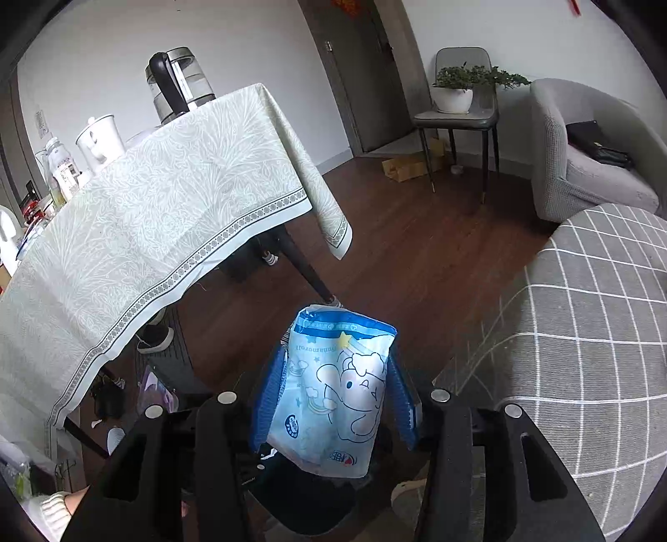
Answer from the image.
Prompt: Depth to the light blue plastic pouch, please. Answer in cm. Digits only. If something is missing from the image, reply "n/a".
Response: 10.5

Prompt: Is there a pale patterned cloth in this image?
Response: Yes

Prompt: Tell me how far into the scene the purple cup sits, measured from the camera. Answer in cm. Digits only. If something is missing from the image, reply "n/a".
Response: n/a

Prompt: Is there a plant chair in view?
Response: Yes

